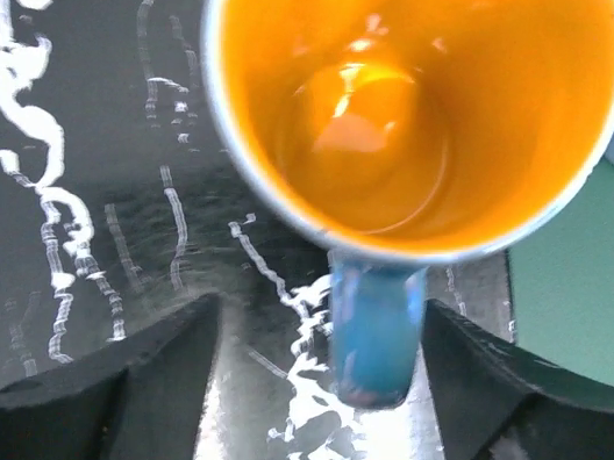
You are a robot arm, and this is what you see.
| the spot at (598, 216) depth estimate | 196 millimetres |
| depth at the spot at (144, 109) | 203 millimetres |
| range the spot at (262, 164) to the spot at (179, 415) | 65 millimetres |
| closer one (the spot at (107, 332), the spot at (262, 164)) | the spot at (262, 164) |
